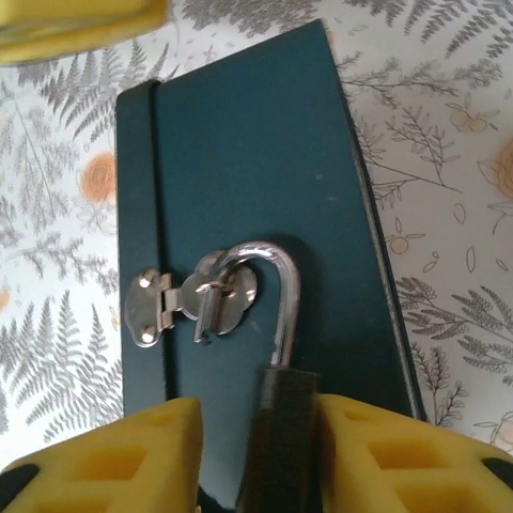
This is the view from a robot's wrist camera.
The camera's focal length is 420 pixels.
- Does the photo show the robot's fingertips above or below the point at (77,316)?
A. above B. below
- B.
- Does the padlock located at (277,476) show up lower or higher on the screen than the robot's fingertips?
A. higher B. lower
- B.
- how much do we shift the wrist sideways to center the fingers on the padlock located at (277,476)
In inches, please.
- 0.1in to the right.
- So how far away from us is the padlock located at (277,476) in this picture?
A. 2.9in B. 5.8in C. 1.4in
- A.
